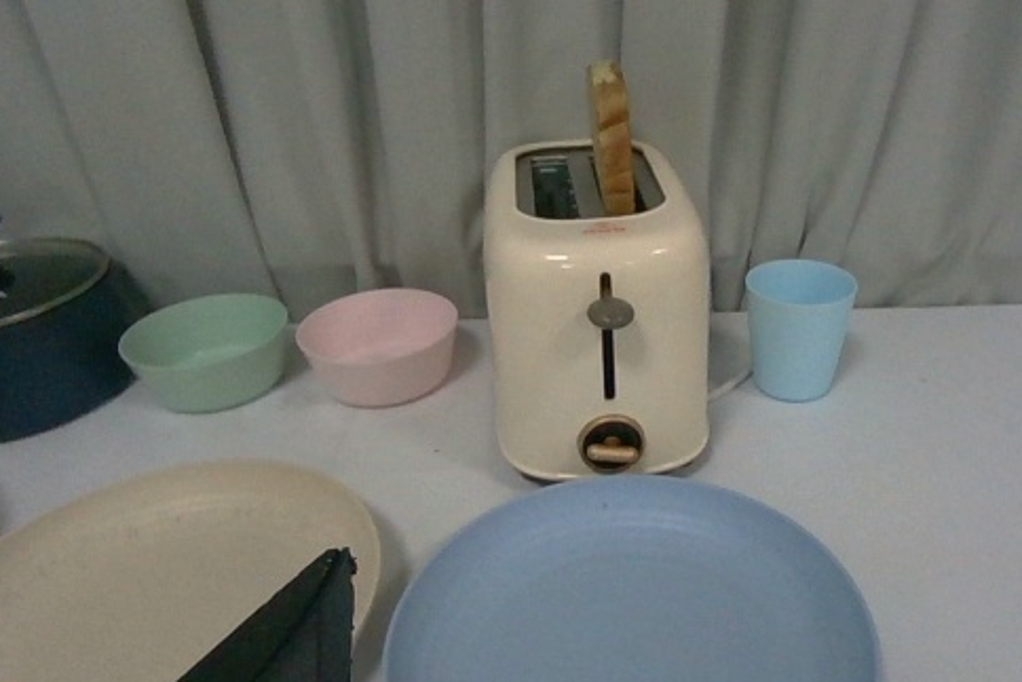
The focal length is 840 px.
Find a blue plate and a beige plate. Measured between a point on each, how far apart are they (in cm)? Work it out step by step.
Blue plate: at (632, 661), depth ≈ 40.1 cm
Beige plate: at (74, 619), depth ≈ 43.2 cm
Offset in the image plane ≈ 28.8 cm
Depth offset = 43.2 − 40.1 = 3.1 cm
Distance = √(offset in the image plane² + depth offset²) = √(28.8² + 3.1²) = 29.0 cm
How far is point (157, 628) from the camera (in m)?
0.428
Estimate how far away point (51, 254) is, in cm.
63.4
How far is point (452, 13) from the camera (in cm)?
56.7
